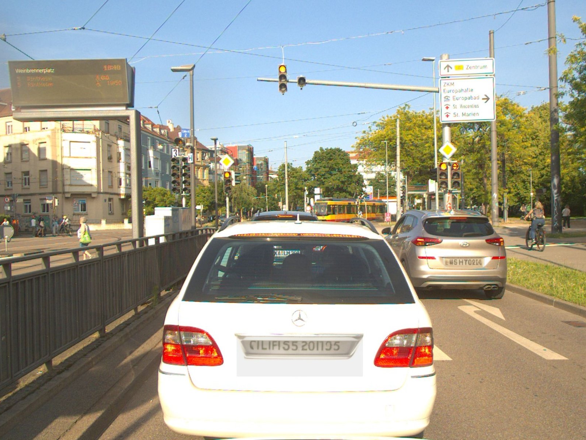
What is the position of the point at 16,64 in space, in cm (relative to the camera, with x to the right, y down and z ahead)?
(-387, -207, 831)

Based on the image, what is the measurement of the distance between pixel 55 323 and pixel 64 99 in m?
4.35

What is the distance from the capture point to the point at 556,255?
17.8 meters

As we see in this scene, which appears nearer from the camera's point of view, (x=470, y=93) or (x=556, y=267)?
(x=556, y=267)

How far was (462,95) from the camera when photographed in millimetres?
18919

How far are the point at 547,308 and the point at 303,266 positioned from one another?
7949 millimetres

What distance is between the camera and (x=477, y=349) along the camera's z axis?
22.7 feet

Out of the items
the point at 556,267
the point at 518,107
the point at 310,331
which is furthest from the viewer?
the point at 518,107

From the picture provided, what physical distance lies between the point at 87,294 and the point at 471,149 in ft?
162

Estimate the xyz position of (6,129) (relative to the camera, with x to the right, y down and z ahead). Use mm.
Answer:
(-37489, -11301, 77946)

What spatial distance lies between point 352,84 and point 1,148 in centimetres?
7136

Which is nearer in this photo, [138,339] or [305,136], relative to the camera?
[138,339]

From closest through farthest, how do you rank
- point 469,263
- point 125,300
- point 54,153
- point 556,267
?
1. point 125,300
2. point 469,263
3. point 556,267
4. point 54,153

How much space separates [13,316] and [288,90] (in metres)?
15.5

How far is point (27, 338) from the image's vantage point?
4521mm

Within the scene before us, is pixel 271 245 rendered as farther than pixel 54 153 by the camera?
No

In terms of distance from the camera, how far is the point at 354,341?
3.32 meters

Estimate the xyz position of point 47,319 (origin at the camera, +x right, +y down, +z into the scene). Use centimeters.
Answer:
(-200, 77, 485)

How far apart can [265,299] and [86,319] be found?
3.22 m

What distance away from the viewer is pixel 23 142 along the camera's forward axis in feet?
249

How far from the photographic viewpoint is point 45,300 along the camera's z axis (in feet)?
16.0

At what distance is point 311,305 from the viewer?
10.7 ft

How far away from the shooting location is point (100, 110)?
8.53 metres
